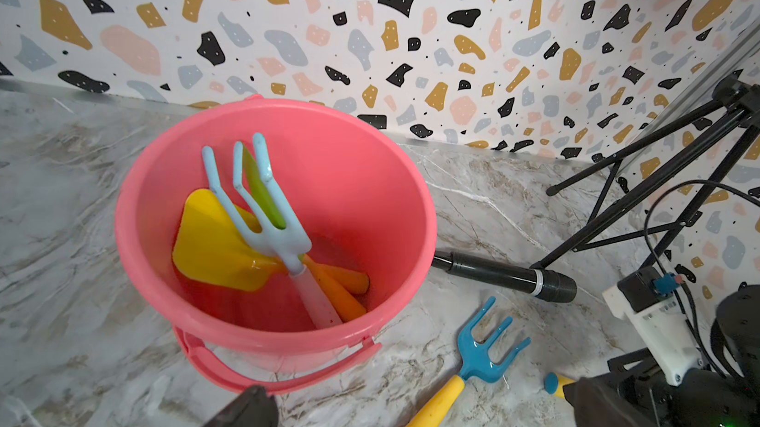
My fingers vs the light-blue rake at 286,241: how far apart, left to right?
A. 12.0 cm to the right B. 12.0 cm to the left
B. 12.0 cm to the left
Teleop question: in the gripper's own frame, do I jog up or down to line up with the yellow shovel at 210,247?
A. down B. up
A. down
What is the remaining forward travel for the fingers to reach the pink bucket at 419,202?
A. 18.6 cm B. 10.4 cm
A. 18.6 cm
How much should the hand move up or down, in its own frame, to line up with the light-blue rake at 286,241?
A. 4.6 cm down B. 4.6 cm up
A. 4.6 cm down
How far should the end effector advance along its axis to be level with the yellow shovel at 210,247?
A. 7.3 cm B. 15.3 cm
B. 15.3 cm
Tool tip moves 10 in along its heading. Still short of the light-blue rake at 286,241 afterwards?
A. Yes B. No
B. No
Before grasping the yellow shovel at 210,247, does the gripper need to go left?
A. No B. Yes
B. Yes
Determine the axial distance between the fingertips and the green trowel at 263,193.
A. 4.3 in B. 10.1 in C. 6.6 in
C. 6.6 in
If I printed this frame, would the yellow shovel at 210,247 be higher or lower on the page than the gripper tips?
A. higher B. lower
A. higher
